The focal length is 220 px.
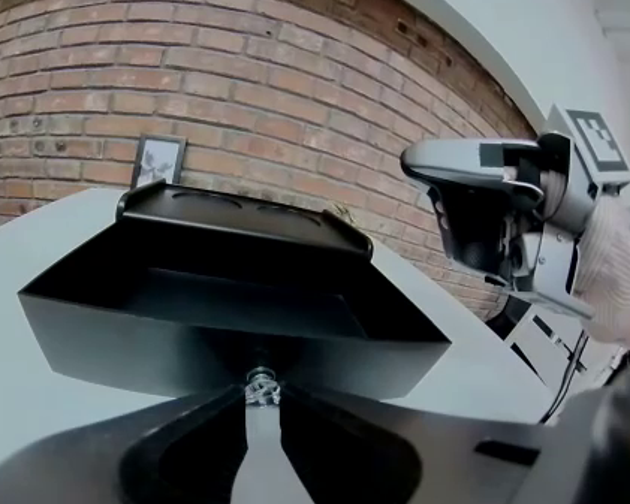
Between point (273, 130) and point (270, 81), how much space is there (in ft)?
0.391

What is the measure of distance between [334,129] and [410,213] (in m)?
0.373

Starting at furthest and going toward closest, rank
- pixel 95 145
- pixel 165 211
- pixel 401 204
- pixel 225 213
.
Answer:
pixel 401 204
pixel 95 145
pixel 225 213
pixel 165 211

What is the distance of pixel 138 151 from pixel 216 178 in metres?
0.197

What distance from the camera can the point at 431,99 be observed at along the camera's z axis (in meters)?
0.615

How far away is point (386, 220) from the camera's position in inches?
28.77

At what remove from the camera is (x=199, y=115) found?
0.434 meters

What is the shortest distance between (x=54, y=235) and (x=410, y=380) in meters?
0.428

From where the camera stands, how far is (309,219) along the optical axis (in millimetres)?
286

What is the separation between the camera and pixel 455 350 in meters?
0.264

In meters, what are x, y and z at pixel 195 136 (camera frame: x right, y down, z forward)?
(-0.265, -0.278, 0.448)

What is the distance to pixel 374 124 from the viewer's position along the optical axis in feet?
1.940

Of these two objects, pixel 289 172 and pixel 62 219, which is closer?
pixel 62 219

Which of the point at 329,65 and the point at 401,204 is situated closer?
the point at 329,65

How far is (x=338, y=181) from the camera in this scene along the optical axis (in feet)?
2.044

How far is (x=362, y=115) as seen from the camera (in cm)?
57.0

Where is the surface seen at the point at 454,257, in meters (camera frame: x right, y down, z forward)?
(0.129, 0.004, 0.202)

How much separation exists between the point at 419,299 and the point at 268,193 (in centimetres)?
42.0

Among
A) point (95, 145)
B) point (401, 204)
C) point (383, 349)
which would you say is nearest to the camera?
point (383, 349)

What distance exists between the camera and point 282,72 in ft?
1.510

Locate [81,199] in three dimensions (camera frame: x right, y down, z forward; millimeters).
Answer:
(-459, -120, 299)

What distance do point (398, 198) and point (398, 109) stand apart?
258 millimetres

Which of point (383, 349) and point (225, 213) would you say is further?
point (225, 213)
